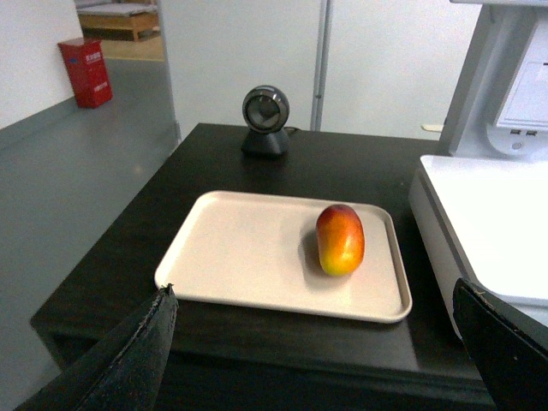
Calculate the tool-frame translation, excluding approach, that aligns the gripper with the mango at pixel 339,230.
6.3 cm to the right, 16.2 cm down
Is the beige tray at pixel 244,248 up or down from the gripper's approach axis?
down
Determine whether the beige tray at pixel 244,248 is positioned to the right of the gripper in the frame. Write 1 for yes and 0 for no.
0
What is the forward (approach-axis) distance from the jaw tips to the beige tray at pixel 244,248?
30.3 cm
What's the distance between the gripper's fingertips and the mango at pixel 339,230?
32.5 cm
